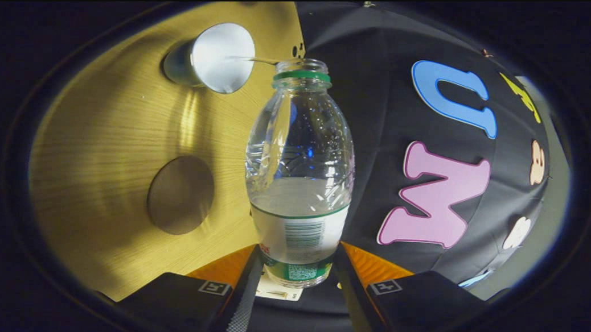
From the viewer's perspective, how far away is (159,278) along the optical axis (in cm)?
6.0

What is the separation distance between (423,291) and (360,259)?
0.186 ft

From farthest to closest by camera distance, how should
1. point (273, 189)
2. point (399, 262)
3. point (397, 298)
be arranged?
point (399, 262), point (273, 189), point (397, 298)

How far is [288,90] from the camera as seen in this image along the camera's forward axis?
0.307ft

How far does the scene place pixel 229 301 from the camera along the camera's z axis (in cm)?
5.8

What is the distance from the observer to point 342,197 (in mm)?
98

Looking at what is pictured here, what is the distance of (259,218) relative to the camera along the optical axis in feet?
0.337

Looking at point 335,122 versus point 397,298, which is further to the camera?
point 335,122

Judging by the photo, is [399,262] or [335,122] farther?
[399,262]

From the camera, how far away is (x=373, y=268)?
0.301ft

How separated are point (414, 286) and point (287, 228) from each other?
78 millimetres

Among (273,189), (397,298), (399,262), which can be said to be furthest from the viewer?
(399,262)

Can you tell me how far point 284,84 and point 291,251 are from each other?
0.110 meters

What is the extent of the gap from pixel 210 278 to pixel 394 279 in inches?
3.97

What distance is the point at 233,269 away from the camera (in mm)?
93

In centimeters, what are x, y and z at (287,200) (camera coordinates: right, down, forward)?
(-0.4, 1.9, 9.2)

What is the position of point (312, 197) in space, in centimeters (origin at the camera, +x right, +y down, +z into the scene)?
(0.9, 1.7, 9.2)

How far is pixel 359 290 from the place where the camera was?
71mm

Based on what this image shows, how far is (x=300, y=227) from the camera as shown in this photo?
0.095 m

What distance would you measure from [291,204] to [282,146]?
0.032m

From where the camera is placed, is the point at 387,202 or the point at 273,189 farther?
the point at 387,202

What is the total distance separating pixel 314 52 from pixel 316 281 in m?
0.802

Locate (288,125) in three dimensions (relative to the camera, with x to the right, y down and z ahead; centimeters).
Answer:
(-0.3, -2.2, 8.9)
